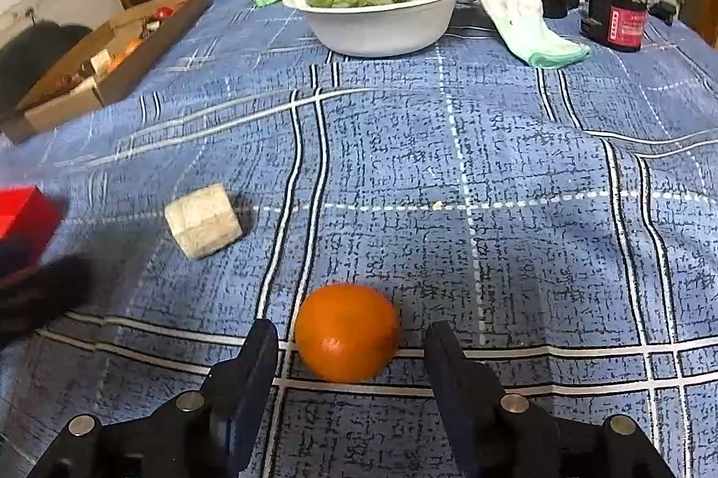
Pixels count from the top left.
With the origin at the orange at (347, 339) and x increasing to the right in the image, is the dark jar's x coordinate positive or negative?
positive
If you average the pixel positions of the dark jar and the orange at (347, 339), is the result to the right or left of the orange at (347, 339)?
right
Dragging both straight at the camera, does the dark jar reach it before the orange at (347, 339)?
no
